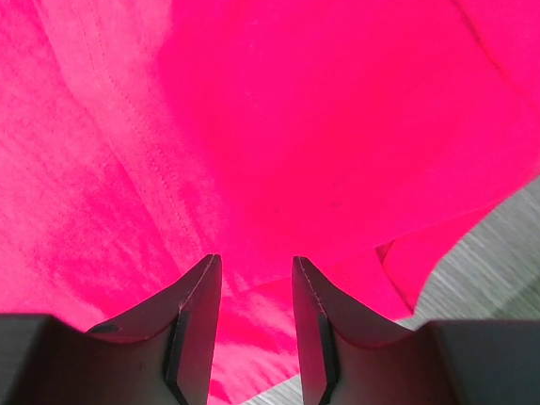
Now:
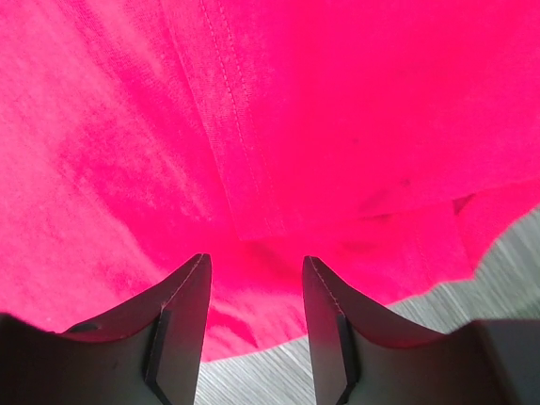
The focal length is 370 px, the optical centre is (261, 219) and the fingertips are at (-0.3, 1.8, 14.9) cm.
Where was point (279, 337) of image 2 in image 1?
[249, 391]
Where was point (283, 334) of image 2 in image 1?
[252, 388]
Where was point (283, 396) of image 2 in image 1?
out of view
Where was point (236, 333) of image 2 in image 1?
[211, 392]
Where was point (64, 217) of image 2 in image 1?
[46, 307]
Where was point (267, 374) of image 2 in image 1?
out of view
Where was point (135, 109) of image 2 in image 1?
[89, 210]
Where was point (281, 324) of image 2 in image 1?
[248, 379]
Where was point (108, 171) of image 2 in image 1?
[76, 264]
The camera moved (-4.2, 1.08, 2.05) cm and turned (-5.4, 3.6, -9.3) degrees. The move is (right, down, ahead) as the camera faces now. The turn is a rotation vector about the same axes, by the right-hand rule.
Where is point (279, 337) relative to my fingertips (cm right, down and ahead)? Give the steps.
In image 1: (249, 391)
Lens distortion: small
With the camera's turn undone = (249, 391) rotated by (5.4, -3.6, 9.3) degrees = (203, 345)
Parallax in x = 203 - 279 = -76 px
Pixels from centre = 203 - 261 = -58 px
Depth = (focal length * move right - pixels from centre * move ahead) / parallax = (370 * (-4.2) - (-58) * 2.05) / (-76) = (-1554 - (-118.9)) / (-76) = -1435.1 / (-76) = 18.9 cm
Right of the camera = (x - centre x) * depth / focal length = (279 - 261) * 18.9 / 370 = 0.9 cm
Down from the camera = (y - centre y) * depth / focal length = (337 - 219) * 18.9 / 370 = 6.0 cm
From the fingertips = (right, down, depth) - fingertips = (0.9, 6.0, 18.9) - (-0.3, 1.8, 14.9) = (1.2, 4.2, 4.0) cm
Between the fingers? no
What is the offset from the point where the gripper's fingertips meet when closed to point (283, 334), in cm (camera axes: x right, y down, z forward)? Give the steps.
In image 1: (252, 388)
Lens distortion: small
With the camera's turn undone = (252, 388) rotated by (5.4, -3.6, 9.3) degrees = (206, 343)
Parallax in x = 206 - 283 = -77 px
Pixels from centre = 206 - 261 = -55 px
Depth = (focal length * move right - pixels from centre * move ahead) / parallax = (370 * (-4.2) - (-55) * 2.05) / (-77) = (-1554 - (-112.75)) / (-77) = -1441.25 / (-77) = 18.7 cm
Right of the camera = (x - centre x) * depth / focal length = (283 - 261) * 18.7 / 370 = 1.1 cm
Down from the camera = (y - centre y) * depth / focal length = (334 - 219) * 18.7 / 370 = 5.8 cm
From the fingertips = (right, down, depth) - fingertips = (1.1, 5.8, 18.7) - (-0.3, 1.8, 14.9) = (1.4, 4.0, 3.8) cm
Between the fingers? no
